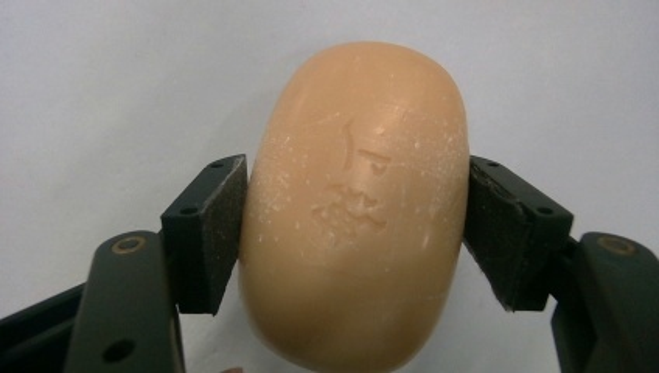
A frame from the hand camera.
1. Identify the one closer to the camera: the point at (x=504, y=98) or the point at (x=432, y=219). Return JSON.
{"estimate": "point at (x=432, y=219)"}
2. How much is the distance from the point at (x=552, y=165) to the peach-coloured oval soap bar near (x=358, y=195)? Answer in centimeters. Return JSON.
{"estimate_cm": 10.4}
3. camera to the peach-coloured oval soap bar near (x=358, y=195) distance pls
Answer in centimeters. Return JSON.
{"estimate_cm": 7.7}
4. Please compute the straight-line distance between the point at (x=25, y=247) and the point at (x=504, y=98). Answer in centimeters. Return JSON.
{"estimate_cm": 19.8}
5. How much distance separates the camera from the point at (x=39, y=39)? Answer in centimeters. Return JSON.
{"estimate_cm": 13.8}
